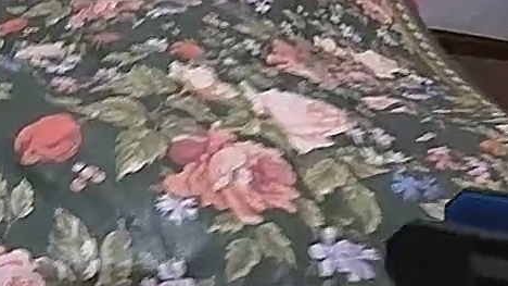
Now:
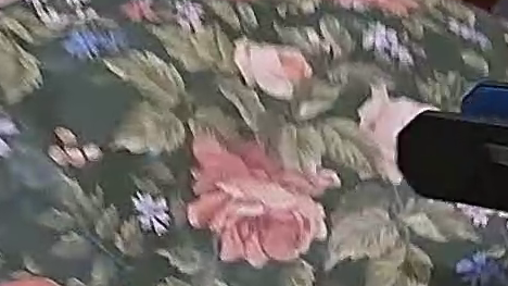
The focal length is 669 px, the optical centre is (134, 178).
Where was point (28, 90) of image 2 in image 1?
[376, 223]
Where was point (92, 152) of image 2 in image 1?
hidden
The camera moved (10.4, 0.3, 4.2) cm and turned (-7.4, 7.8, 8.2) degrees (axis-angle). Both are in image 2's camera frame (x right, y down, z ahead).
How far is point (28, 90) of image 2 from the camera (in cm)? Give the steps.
Same point in image 1: (376, 223)
Lens distortion: too large to triangulate
Depth by eye ≈ 24.3 cm
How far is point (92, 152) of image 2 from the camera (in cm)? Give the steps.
Same point in image 1: hidden, so can't triangulate
Depth by eye ≈ 23.3 cm
